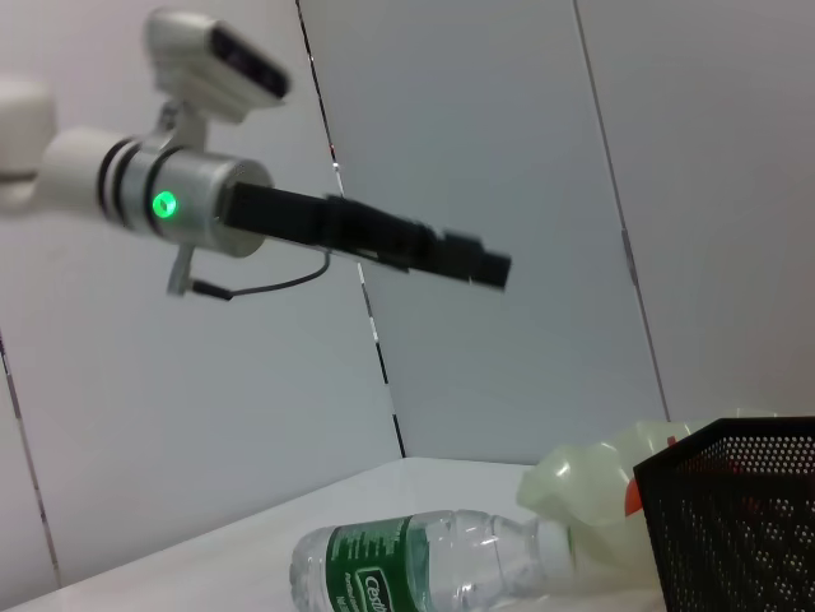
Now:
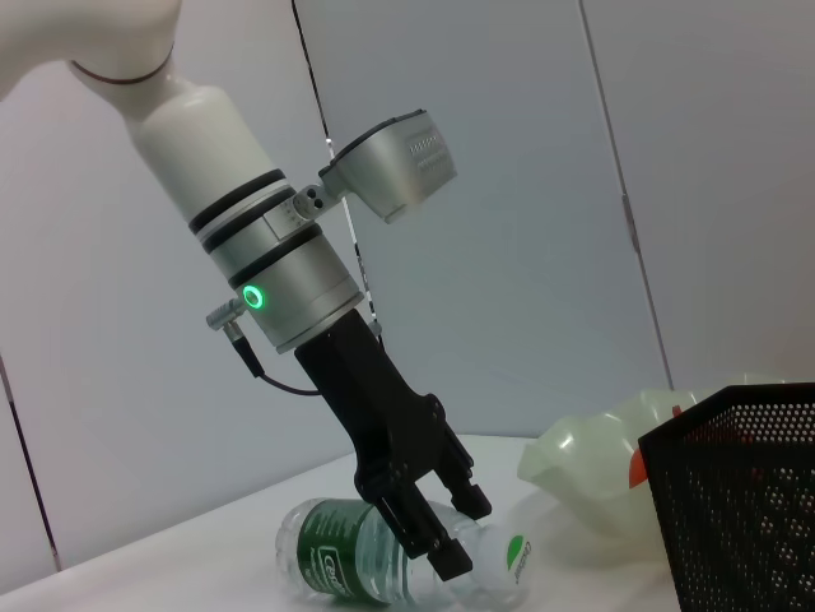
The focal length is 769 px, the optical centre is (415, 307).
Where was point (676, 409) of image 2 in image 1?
[671, 440]
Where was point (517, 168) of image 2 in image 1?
[521, 201]
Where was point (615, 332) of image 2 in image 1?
[613, 362]
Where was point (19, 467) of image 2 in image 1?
[23, 481]
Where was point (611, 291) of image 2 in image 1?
[610, 322]
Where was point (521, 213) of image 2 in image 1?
[523, 244]
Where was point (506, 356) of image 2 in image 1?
[505, 383]
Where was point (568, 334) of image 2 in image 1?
[567, 363]
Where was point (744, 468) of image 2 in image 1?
[734, 497]
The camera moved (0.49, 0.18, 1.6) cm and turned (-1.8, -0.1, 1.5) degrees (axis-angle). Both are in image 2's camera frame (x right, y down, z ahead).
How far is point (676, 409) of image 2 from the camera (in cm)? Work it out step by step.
In image 1: (671, 440)
Lens distortion: small
Corrected for the turn = (671, 440) rotated by (1.8, 0.1, -1.5) degrees = (674, 409)
Disparity in x = 674 − 676 = -2 px, too small to triangulate
Depth ≈ 49.8 cm
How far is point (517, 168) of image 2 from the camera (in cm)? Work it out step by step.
In image 1: (521, 201)
Lens distortion: small
Corrected for the turn = (521, 201) rotated by (1.8, 0.1, -1.5) degrees = (520, 173)
Disparity in y = 173 − 168 = 5 px, too small to triangulate
Depth ≈ 71.9 cm
